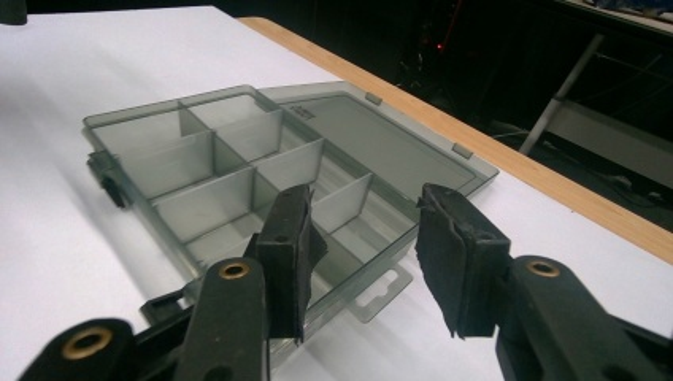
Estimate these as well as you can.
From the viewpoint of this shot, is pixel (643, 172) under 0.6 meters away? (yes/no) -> no
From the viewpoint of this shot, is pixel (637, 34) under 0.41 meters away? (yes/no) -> no
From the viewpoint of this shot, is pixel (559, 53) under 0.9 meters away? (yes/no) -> no
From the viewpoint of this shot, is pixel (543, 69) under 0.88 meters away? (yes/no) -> no
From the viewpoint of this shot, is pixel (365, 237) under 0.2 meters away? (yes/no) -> no
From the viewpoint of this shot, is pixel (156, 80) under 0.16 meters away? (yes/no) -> no
